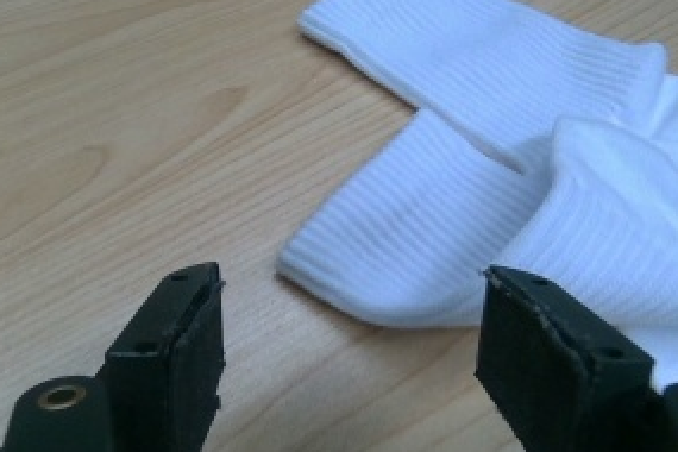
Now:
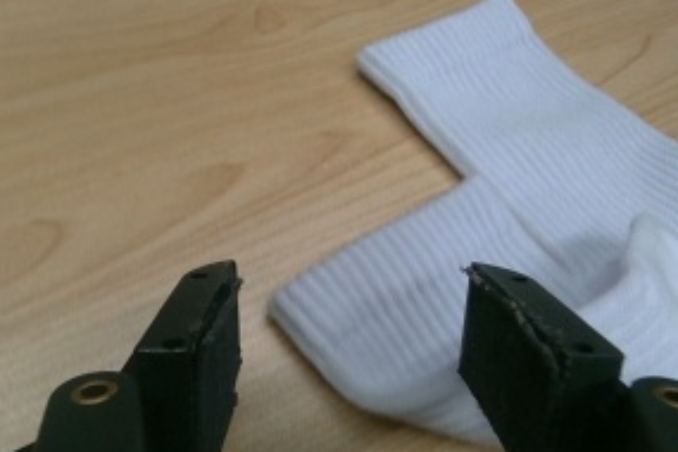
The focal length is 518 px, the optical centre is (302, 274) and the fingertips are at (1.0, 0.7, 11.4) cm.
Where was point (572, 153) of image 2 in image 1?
[505, 65]
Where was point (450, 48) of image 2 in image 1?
out of view
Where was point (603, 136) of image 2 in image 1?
[530, 44]
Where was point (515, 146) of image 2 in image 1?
[454, 70]
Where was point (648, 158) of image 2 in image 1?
[572, 54]
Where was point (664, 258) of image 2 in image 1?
[584, 149]
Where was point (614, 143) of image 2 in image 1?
[541, 48]
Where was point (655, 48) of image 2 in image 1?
out of view
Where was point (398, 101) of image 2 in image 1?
[343, 53]
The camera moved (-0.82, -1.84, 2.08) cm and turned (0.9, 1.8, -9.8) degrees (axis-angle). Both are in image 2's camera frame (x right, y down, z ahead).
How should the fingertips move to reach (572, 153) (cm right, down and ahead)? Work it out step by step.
Match in image 1: (505, 65)
Lens distortion: small
Without the rotation = (505, 65) rotated by (-0.9, -1.8, 9.8) degrees = (517, 112)
Parallax in x = 517 − 572 = -55 px
Pixels from centre = 517 − 302 = 215 px
Depth = (focal length × move right − pixels from centre × move ahead) ÷ parallax = (518 × (-0.82) − 215 × 2.08) ÷ (-55) = (-424.76 − 447.2) ÷ (-55) = -871.96 ÷ (-55) = 15.9 cm
Right of the camera = (x − centre x) × depth ÷ focal length = (572 − 302) × 15.9 ÷ 518 = 8.3 cm
Down from the camera = (y − centre y) × depth ÷ focal length = (153 − 274) × 15.9 ÷ 518 = -3.7 cm
Offset = (right, down, depth) − fingertips = (8.3, -3.7, 15.9) − (1.0, 0.7, 11.4) = (7.3, -4.4, 4.5) cm
Is that point where the fingertips would close? no
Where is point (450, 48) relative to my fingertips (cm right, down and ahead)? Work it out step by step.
Match in image 1: out of view, so can't triangulate
Depth by eye ≈ 17.8 cm
Right of the camera = (x − centre x) × depth ÷ focal length = (450 − 302) × 17.8 ÷ 518 = 5.1 cm
Down from the camera = (y − centre y) × depth ÷ focal length = (48 − 274) × 17.8 ÷ 518 = -7.8 cm
Offset = (right, down, depth) − fingertips = (5.1, -7.8, 17.8) − (1.0, 0.7, 11.4) = (4.1, -8.5, 6.4) cm
Is that point where the fingertips would close? no
